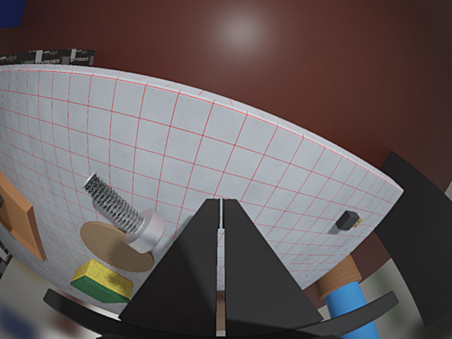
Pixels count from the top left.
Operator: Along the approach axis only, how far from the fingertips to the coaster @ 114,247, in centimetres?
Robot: The coaster @ 114,247: 1.9 cm.
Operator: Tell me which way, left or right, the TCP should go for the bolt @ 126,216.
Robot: Looks like left.
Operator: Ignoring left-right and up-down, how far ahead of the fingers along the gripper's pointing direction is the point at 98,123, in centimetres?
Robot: Something like 1.3 cm.
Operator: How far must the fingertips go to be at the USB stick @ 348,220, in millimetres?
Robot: 119 mm, roughly.
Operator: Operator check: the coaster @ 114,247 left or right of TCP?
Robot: Should be left.
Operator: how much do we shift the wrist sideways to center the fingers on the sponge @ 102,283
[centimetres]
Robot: Should be 15.3 cm to the left.
